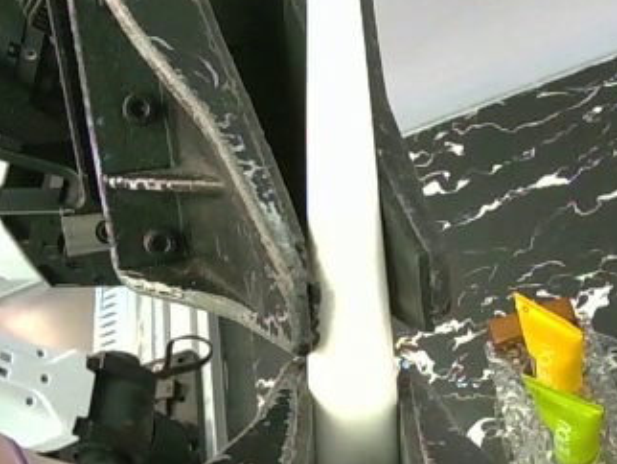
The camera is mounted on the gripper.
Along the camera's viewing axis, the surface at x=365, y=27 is 14 cm out.
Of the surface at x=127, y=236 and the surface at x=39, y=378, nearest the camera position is the surface at x=127, y=236.
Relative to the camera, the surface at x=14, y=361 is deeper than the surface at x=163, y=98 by 34 cm.
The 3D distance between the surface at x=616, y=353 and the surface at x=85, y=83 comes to 49 cm.
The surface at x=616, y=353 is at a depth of 55 cm.
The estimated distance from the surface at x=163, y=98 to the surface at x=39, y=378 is 40 cm.
